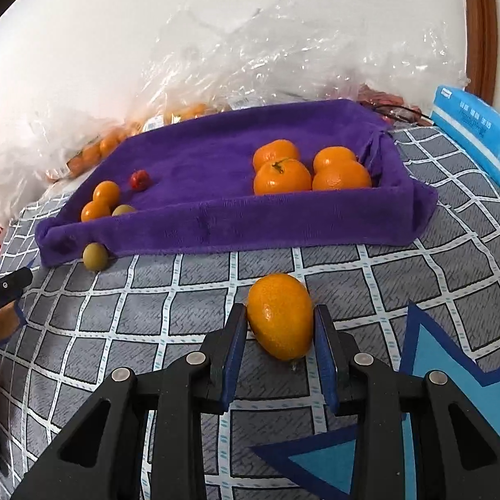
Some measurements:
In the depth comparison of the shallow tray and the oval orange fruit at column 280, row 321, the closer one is the oval orange fruit.
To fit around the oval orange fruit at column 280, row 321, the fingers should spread 3.0 centimeters.
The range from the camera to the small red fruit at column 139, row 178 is 23.5 centimeters.
